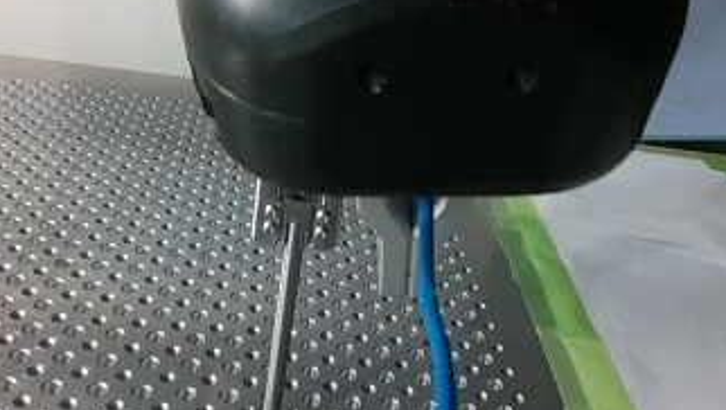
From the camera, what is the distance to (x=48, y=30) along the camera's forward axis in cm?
109.6

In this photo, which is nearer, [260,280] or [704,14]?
[260,280]

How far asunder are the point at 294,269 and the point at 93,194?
0.258 m

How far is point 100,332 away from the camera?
348 mm

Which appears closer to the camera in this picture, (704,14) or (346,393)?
(346,393)

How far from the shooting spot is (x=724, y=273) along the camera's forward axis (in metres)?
0.548

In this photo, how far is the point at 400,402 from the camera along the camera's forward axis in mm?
340

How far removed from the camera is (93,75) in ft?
2.151

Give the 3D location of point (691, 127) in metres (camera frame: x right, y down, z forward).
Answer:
(0.373, -0.088, 0.792)

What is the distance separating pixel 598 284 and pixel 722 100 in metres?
0.478

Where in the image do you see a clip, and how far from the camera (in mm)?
(294, 215), 251 mm

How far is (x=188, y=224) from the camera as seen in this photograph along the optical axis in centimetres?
45.3

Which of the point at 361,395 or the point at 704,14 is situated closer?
the point at 361,395

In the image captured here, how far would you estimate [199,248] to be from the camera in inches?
16.94

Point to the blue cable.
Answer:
(436, 348)

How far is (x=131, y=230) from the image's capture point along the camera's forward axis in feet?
1.426

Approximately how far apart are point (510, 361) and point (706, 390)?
11.9cm

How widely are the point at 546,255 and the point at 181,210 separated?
0.859 feet

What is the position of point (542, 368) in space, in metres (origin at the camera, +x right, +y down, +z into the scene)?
(0.101, 0.092, 0.383)

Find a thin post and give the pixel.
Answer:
[280, 334]
